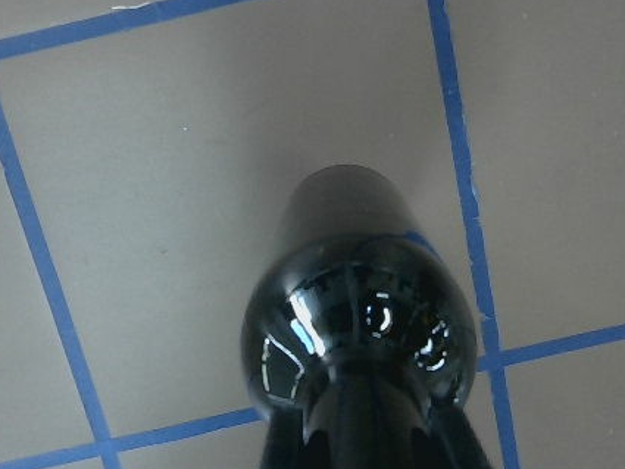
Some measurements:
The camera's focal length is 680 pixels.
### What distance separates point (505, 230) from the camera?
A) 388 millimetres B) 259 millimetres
A

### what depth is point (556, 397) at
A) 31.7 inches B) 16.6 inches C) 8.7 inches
B

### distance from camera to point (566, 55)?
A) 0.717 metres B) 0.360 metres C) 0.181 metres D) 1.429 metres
B

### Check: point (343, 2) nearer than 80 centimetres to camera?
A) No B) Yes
B

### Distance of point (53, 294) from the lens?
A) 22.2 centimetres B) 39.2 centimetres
B

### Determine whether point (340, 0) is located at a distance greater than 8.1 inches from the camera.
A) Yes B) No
A

